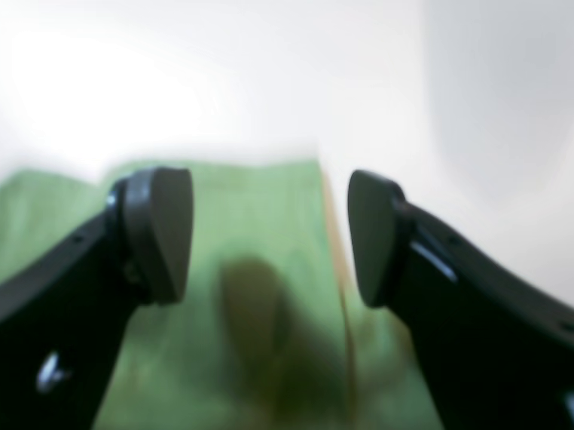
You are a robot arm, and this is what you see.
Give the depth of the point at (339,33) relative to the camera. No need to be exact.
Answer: That's 19 cm.
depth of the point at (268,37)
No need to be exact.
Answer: Its depth is about 19 cm.
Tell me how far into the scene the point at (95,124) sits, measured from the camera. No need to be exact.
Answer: Roughly 17 cm from the viewpoint.
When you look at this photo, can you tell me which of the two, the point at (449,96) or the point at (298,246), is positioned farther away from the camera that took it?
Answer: It's the point at (449,96).
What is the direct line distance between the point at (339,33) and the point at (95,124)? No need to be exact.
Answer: About 15 cm apart.
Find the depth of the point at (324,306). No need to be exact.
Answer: Its depth is about 16 cm.
